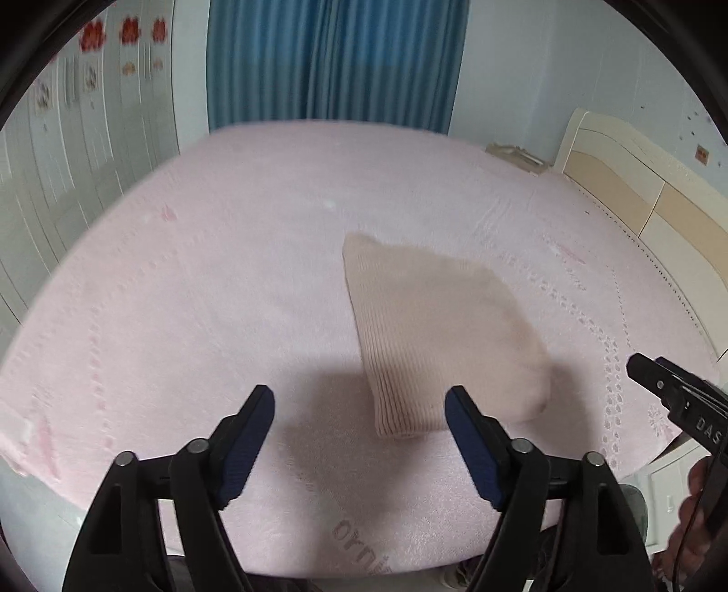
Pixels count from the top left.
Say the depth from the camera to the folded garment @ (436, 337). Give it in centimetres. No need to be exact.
Approximately 32 centimetres.
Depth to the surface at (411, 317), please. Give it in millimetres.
Approximately 338 millimetres.
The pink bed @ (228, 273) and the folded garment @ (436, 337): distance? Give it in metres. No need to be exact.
Approximately 0.31 metres.
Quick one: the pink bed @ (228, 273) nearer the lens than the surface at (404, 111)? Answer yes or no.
Yes.
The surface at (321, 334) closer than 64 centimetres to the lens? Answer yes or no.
Yes.
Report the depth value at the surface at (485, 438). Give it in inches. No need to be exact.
Approximately 3 inches.
